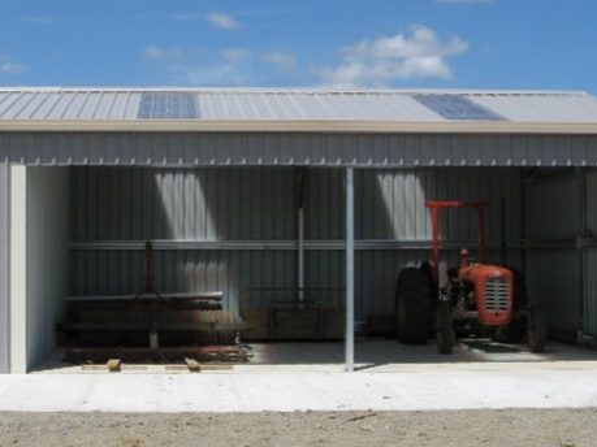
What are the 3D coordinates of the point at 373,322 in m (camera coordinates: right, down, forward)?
(1.01, 1.34, 15.27)

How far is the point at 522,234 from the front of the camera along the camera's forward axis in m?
16.1

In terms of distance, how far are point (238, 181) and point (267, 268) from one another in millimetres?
1275

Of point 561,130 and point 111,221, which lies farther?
point 111,221

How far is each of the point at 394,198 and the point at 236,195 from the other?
7.31 ft

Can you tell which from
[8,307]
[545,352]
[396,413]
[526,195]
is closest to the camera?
[396,413]

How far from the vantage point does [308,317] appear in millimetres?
14576

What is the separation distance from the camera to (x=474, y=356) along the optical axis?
13192 mm

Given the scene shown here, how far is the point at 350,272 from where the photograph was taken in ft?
37.5

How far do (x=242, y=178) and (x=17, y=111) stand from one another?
4576mm

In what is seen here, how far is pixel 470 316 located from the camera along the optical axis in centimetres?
1309

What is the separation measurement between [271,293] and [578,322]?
4.03m

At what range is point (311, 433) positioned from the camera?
26.3 feet

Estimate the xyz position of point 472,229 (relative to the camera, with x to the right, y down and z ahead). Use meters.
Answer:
(2.44, 0.08, 16.10)

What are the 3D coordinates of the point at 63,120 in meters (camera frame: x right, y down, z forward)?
(-2.30, -1.02, 10.85)

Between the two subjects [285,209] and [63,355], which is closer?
[63,355]

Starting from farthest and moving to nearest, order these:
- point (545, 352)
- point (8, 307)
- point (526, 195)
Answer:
point (526, 195) > point (545, 352) > point (8, 307)

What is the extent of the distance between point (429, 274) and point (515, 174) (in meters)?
2.61

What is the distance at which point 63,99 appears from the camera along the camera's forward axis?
13.0 m

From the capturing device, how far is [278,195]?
1564 cm

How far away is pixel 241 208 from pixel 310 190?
3.32 feet

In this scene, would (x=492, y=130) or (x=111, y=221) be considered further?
(x=111, y=221)

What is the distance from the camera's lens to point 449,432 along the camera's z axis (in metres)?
8.18
